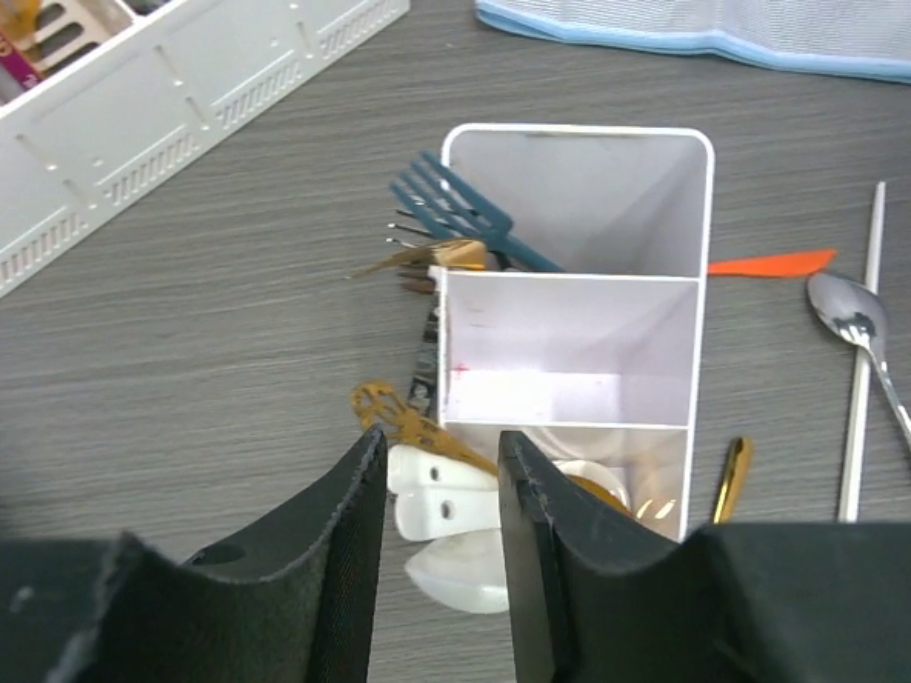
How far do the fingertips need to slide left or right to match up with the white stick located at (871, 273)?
Roughly 23.7 centimetres to the right.

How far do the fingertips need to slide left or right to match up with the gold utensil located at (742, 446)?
Roughly 14.8 centimetres to the right.

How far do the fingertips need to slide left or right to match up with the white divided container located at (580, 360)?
Roughly 6.4 centimetres to the right.

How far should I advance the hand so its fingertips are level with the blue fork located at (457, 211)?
I'd say 8.8 centimetres.

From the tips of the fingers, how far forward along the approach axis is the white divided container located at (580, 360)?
About 11.7 centimetres, forward only.

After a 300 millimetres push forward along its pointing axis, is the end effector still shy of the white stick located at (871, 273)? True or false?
false

